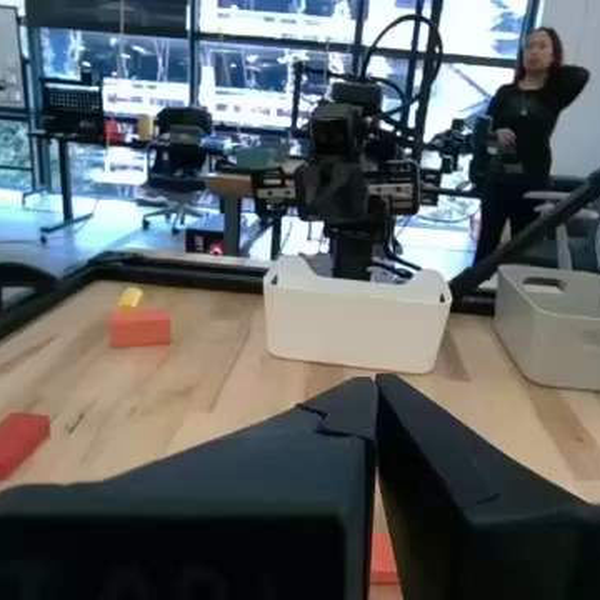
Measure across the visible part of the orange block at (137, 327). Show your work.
Actual size ≈ 6.1 cm
Edges: (109, 327), (169, 327)
Apparent size = 169 − 109 = 60 px
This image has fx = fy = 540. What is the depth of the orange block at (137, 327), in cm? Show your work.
Depth = focal length × actual size / apparent size = 540 × 6.1 / 60 = 54.9 cm
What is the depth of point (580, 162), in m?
4.37
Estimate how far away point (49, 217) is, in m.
4.31
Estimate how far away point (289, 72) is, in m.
4.26
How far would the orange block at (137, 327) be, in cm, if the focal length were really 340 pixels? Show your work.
Depth = focal length × actual size / apparent size = 340 × 6.1 / 60 = 34.6 cm
